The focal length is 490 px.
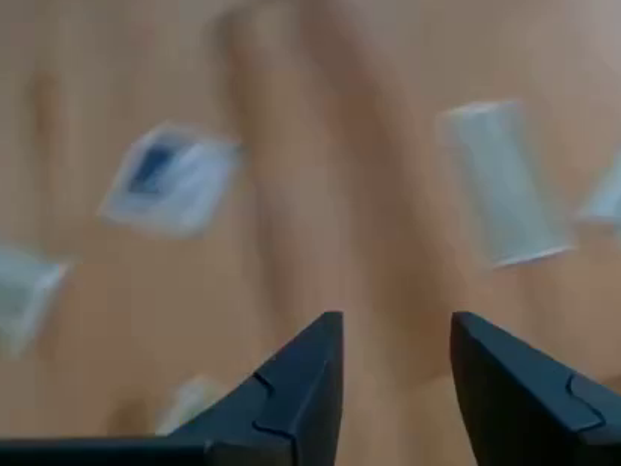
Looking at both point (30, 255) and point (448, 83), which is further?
point (448, 83)

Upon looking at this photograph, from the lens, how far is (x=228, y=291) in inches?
8.95

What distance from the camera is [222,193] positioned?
24.7cm

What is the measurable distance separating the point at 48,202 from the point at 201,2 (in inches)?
5.69

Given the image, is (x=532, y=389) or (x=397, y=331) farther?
(x=397, y=331)

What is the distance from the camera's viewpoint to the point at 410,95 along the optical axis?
26.3cm

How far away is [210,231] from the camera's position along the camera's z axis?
0.787 ft

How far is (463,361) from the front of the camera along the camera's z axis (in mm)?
92

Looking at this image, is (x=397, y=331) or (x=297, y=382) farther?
(x=397, y=331)

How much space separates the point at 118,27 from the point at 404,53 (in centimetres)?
16.5

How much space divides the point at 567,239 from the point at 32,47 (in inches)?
12.09

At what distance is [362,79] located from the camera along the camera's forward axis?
26.9 centimetres

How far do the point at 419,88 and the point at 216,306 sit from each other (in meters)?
0.157

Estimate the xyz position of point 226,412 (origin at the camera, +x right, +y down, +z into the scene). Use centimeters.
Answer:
(-1.1, 2.3, 6.3)

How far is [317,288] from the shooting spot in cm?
22.5

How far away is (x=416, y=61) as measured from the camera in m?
0.271

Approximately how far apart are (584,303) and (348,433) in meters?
0.121

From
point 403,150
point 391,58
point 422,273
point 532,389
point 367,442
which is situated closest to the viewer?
point 532,389

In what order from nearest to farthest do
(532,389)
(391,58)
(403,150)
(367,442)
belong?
(532,389)
(367,442)
(403,150)
(391,58)

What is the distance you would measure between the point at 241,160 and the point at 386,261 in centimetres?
9.0

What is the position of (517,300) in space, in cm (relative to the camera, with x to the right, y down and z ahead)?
(9.5, 3.1, 21.5)

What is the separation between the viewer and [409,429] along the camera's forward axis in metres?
0.198

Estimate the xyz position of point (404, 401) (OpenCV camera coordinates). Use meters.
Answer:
(0.040, 0.072, 0.202)
